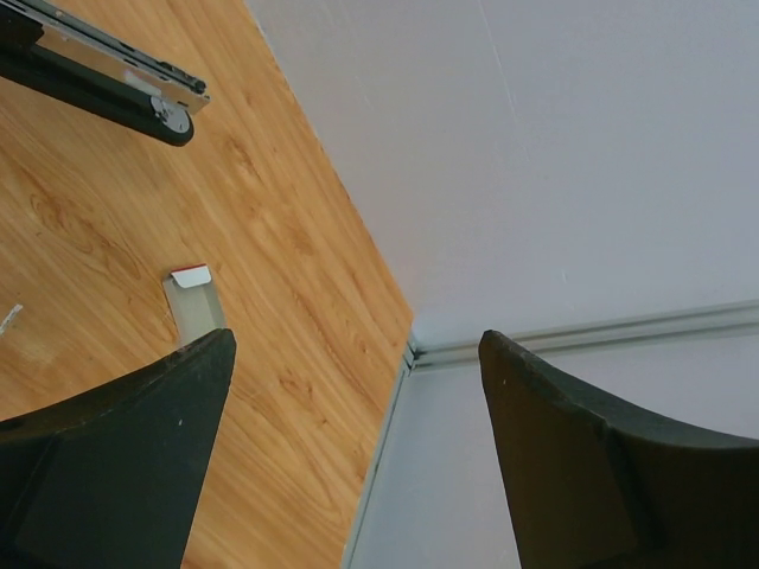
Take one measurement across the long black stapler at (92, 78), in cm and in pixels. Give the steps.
Real size ≈ 4.0 cm
Opposite edges: (81, 107), (110, 36)
Apparent size = √((110 - 81)² + (107 - 36)²) = 77 px
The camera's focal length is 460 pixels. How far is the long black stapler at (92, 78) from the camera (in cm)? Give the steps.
Distance = focal length × real size / apparent size = 460 × 4.0 / 77 = 23.9 cm
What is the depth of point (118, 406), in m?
0.09
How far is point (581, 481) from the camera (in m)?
0.08
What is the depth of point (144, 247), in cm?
34.2
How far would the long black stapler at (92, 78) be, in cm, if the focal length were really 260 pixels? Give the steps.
Distance = focal length × real size / apparent size = 260 × 4.0 / 77 = 13.5 cm
